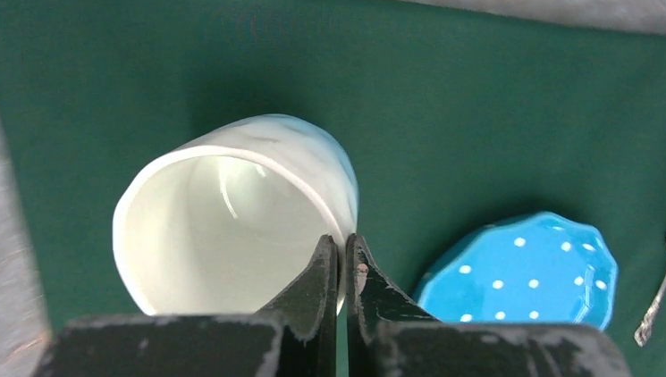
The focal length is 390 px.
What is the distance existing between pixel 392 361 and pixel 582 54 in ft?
0.98

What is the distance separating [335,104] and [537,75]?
141 mm

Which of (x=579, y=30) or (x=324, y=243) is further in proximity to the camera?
(x=579, y=30)

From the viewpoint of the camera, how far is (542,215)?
0.27m

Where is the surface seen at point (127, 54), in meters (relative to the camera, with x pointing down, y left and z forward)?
(-0.068, 0.103, 0.199)

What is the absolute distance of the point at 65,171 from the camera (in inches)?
8.26

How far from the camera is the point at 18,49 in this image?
18.9cm

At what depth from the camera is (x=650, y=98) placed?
0.933ft

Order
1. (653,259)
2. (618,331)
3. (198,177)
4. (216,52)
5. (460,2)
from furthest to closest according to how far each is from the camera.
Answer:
(618,331)
(653,259)
(460,2)
(216,52)
(198,177)

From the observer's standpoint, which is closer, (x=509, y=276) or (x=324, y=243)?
(x=324, y=243)

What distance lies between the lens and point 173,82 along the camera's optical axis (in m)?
0.21

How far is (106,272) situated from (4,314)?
6.4cm

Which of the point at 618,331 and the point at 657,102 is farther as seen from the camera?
the point at 618,331

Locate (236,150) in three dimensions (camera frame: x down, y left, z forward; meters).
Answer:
(-0.012, 0.031, 0.128)

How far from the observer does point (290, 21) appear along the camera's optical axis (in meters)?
0.21

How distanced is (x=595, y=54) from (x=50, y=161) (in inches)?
13.53

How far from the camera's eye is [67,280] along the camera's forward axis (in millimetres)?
226

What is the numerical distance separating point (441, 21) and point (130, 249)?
0.667 ft

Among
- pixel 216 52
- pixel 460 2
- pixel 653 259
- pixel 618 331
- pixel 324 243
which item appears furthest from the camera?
pixel 618 331

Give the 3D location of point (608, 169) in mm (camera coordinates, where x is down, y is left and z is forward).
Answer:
(-15, -220, 298)

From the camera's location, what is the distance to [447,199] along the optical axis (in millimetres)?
272

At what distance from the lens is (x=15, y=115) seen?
19.8cm

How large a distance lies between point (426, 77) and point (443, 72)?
12 mm
